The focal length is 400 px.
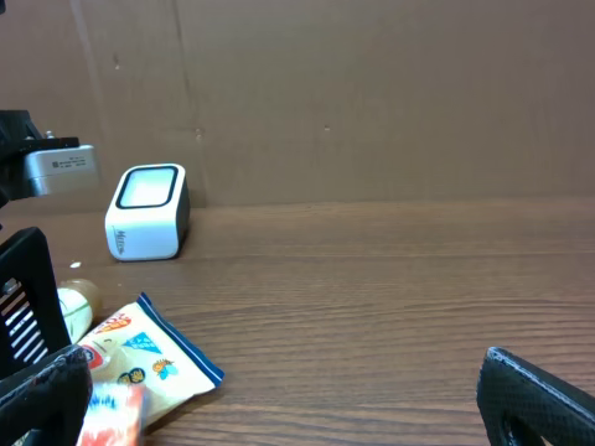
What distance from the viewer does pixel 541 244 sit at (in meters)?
0.494

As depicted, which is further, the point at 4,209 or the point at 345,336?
the point at 4,209

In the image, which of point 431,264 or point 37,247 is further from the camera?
point 431,264

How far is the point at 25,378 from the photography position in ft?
0.238

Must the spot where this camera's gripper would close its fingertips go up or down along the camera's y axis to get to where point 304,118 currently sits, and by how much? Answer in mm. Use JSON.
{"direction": "up", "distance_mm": 188}

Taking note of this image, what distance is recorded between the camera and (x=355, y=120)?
1.934 ft

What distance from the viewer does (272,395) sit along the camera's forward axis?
0.309 meters

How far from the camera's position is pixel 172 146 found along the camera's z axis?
61.4 cm

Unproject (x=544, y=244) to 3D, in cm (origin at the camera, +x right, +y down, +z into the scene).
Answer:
(29.7, 2.6, 49.3)

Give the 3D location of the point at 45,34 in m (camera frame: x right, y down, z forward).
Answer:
(-0.353, -0.265, 0.543)

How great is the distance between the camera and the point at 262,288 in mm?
438

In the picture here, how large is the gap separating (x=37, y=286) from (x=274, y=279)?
28.9 centimetres

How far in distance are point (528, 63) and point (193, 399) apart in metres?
0.579

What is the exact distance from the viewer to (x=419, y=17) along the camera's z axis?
1.728 feet

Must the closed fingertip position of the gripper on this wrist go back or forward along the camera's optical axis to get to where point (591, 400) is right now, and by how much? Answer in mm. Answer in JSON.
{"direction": "back", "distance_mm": 26}

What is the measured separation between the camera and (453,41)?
539 millimetres

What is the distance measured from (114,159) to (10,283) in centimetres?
49.3

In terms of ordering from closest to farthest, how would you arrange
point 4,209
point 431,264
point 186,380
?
point 186,380
point 431,264
point 4,209

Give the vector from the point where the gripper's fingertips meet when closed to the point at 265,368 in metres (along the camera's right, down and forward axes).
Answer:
(-0.023, 0.087, 0.239)

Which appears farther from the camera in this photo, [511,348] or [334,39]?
[334,39]

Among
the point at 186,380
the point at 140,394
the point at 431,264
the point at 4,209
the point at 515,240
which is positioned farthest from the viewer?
the point at 4,209

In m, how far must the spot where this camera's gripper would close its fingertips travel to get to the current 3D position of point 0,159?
0.199

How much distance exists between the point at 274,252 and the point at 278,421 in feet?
0.803

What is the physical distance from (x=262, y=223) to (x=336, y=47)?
26.3 cm

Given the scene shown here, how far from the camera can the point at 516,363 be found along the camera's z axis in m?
0.084

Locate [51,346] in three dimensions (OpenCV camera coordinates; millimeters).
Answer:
(-120, 60, 190)

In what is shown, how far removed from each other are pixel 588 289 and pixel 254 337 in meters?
0.336
